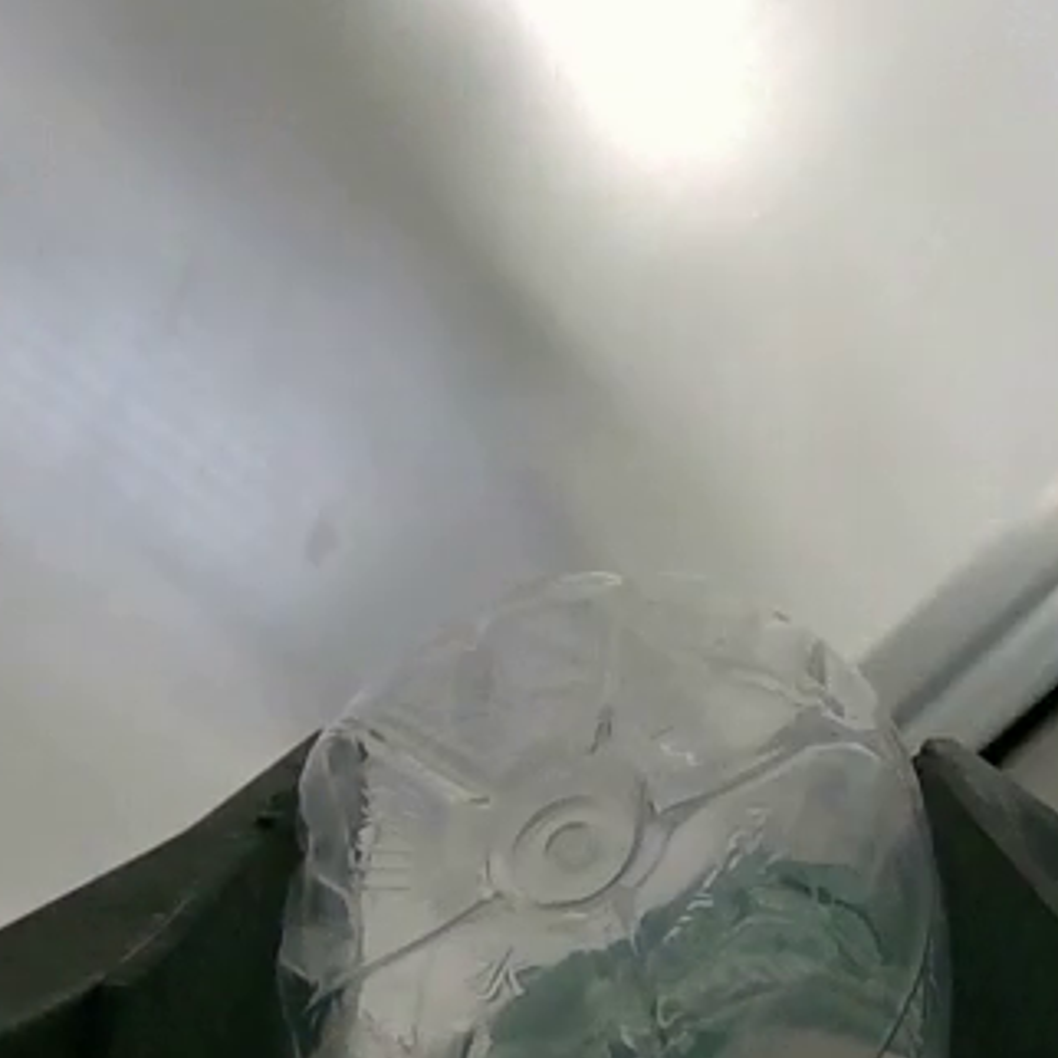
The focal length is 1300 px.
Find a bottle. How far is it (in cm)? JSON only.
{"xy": [616, 951], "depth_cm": 11.8}
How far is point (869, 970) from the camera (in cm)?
12.1
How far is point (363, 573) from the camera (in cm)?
23.6
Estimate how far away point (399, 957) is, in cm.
11.9
